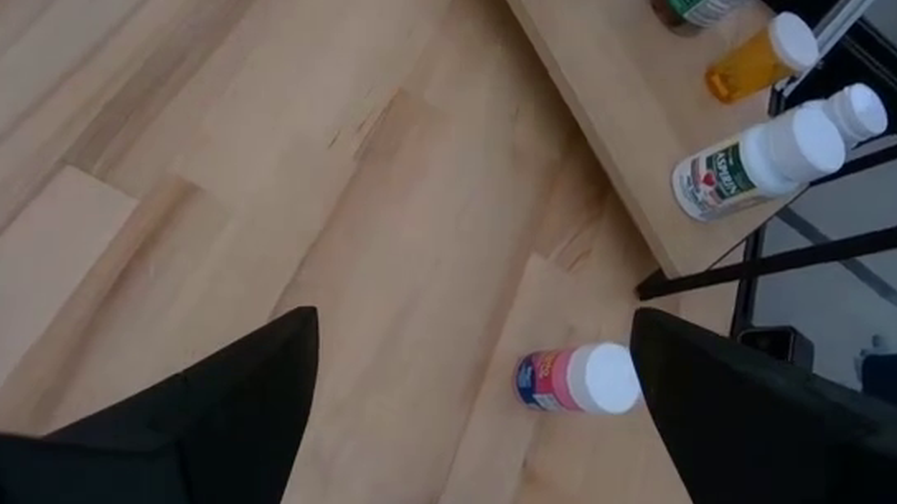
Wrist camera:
Query: After going 500 mm forward, am I still short of the white cap at pixel x=793, y=38? True or false?
Result: False
Query: left shift needed to align gripper with the white cap at pixel x=793, y=38? True or false?
Result: False
